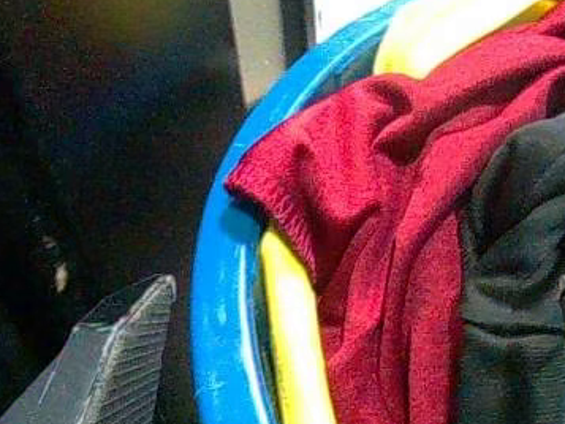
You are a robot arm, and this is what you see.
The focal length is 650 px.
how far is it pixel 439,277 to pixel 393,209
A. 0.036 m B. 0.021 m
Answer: B. 0.021 m
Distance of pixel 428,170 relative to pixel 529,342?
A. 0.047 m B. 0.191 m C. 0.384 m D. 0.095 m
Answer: A. 0.047 m
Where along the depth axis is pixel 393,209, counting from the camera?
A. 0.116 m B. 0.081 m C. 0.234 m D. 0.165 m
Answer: D. 0.165 m
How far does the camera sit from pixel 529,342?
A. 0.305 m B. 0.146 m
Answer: B. 0.146 m
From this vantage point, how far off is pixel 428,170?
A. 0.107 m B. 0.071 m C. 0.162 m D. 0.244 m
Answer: C. 0.162 m
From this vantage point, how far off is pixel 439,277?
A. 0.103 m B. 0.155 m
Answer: B. 0.155 m
